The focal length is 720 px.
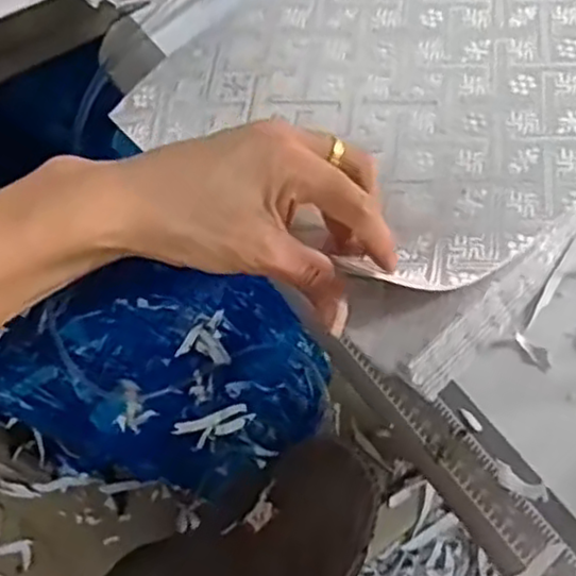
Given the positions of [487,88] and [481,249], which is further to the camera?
[487,88]

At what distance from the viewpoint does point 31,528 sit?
3.634 ft

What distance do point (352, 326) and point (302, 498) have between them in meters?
0.28

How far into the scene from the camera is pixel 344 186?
353 millimetres

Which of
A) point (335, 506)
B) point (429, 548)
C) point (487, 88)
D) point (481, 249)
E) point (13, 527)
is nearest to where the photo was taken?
point (481, 249)

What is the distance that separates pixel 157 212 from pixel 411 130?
0.19 metres

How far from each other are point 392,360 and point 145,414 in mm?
704

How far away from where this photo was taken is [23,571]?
1.08 m

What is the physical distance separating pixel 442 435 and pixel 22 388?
27.81 inches

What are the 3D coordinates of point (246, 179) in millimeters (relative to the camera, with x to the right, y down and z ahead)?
(-19, -51, 341)

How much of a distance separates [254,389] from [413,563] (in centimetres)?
34.6

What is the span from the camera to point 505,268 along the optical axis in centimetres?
40.5

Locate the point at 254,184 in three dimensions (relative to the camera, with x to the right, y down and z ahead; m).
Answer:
(-0.015, -0.049, 0.343)

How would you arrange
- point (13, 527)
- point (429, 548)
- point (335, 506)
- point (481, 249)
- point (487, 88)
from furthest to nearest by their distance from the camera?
point (13, 527), point (429, 548), point (335, 506), point (487, 88), point (481, 249)

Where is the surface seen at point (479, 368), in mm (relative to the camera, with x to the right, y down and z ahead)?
(113, 47, 416)

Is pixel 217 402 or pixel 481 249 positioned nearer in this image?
pixel 481 249

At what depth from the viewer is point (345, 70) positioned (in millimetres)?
479

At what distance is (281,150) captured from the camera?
0.34 meters

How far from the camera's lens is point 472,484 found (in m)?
0.40

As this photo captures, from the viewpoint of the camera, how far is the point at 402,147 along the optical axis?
1.470 feet

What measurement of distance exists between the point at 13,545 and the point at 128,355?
1.125ft

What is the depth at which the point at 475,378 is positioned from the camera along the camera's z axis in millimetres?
414

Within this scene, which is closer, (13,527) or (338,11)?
(338,11)
